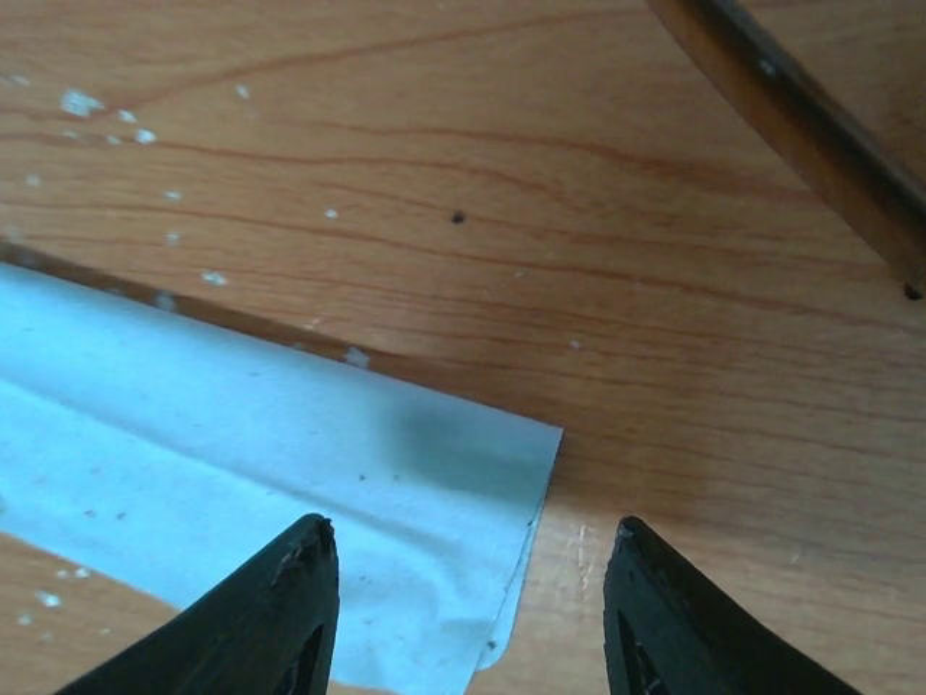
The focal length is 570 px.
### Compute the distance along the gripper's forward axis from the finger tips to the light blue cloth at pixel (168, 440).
1.2 in

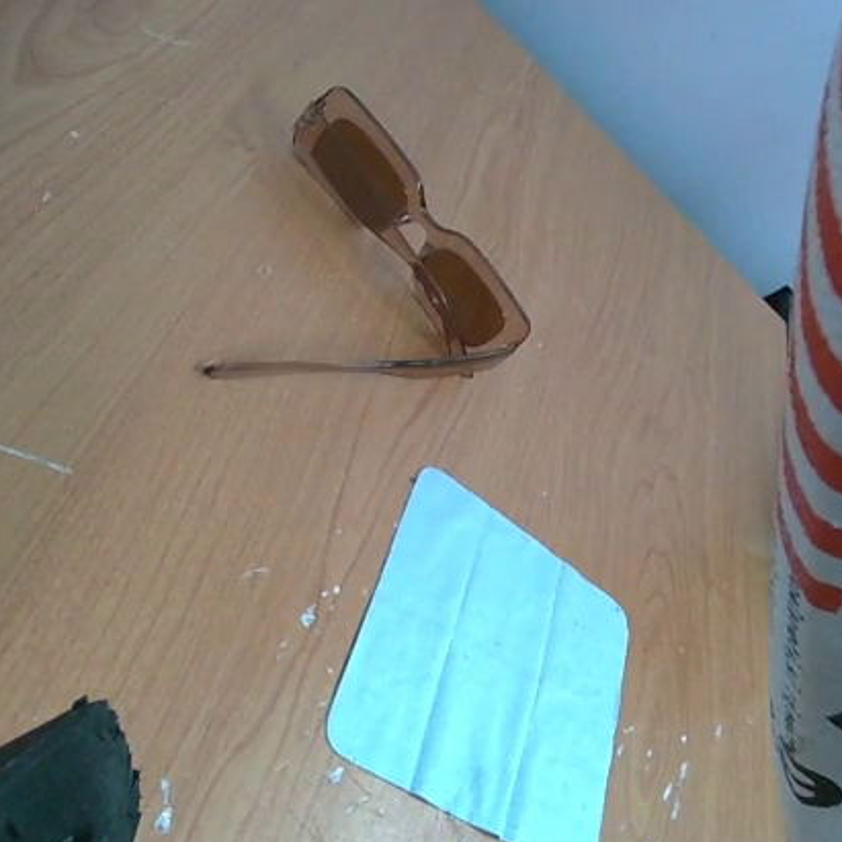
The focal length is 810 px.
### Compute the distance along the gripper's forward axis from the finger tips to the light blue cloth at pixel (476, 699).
7.3 in

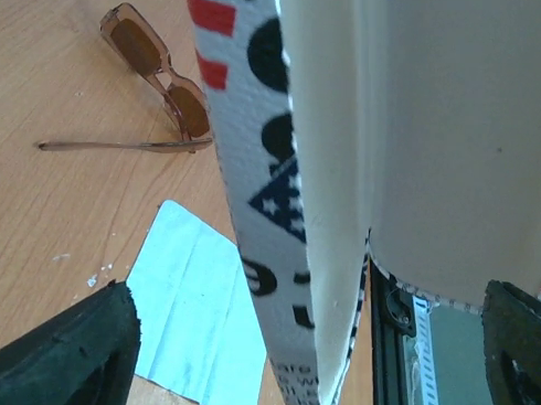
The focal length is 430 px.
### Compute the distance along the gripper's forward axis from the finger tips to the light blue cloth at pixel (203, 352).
6.2 in

